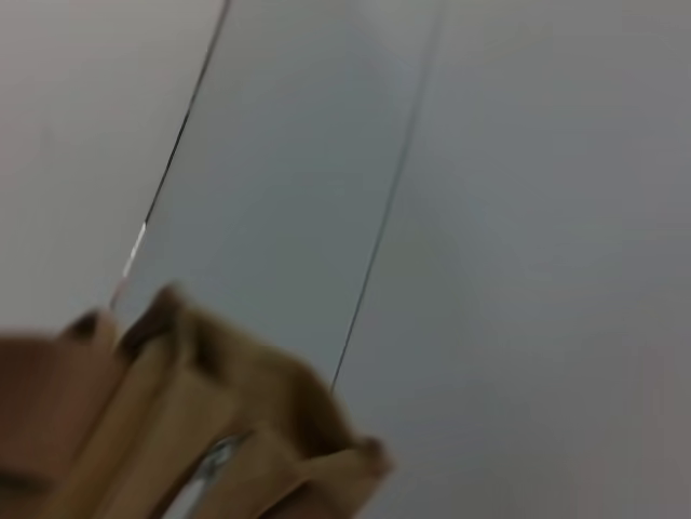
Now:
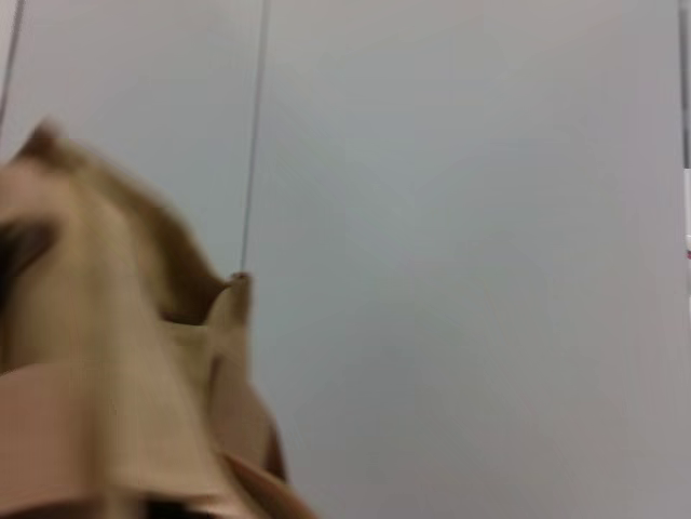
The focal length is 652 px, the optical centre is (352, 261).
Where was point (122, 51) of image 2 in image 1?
[309, 85]
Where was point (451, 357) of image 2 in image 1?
[545, 449]
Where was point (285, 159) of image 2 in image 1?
[428, 213]
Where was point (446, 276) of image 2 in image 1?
[559, 365]
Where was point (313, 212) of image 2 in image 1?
[442, 269]
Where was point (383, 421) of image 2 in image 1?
[460, 492]
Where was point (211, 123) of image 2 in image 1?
[369, 165]
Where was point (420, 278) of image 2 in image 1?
[532, 360]
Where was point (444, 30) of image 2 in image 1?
[616, 124]
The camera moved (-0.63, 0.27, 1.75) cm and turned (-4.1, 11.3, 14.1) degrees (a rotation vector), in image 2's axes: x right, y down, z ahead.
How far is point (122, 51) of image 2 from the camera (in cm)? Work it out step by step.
Same point in image 1: (309, 85)
Lens distortion: small
Without the rotation = (309, 85) rotated by (4.1, -11.3, -14.1) degrees = (124, 59)
Parallax in y = 59 − 51 = 8 px, too small to triangulate
Estimated depth ≈ 77.1 cm
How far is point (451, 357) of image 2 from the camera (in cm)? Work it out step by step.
Same point in image 1: (545, 449)
Lens distortion: small
Without the rotation = (545, 449) rotated by (4.1, -11.3, -14.1) degrees = (442, 359)
Parallax in x = 442 − 451 = -9 px, too small to triangulate
Estimated depth ≈ 53.8 cm
